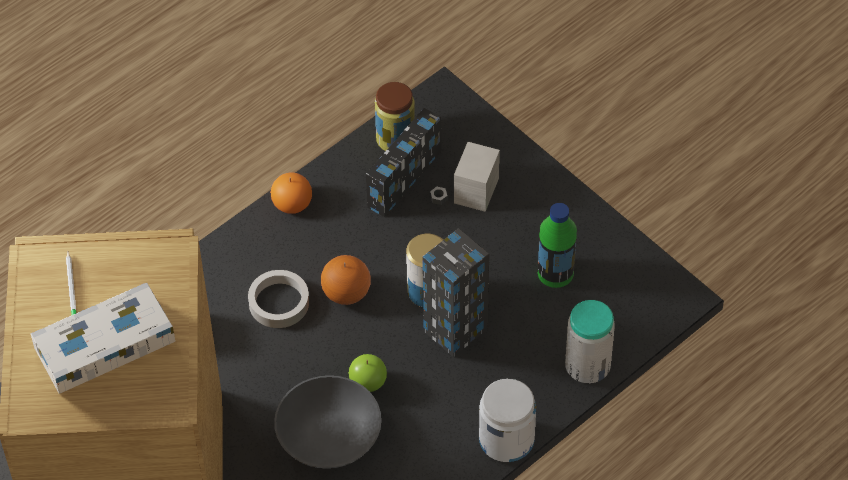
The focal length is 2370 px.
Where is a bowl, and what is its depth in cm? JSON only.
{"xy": [327, 421], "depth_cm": 370.3}
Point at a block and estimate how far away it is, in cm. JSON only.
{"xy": [476, 176], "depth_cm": 388.4}
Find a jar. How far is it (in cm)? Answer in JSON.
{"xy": [589, 341], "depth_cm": 364.3}
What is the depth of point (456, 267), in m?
3.618
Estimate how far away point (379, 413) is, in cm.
366.6
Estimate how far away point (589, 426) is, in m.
4.766
